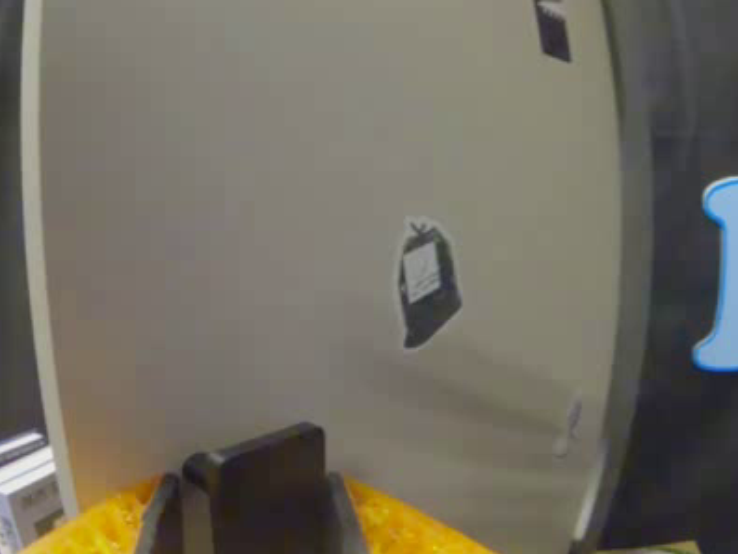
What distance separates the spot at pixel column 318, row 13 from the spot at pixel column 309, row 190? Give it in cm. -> 5.8
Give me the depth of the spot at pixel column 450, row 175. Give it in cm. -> 20.7
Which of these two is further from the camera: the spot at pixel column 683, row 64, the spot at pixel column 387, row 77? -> spot at pixel column 683, row 64
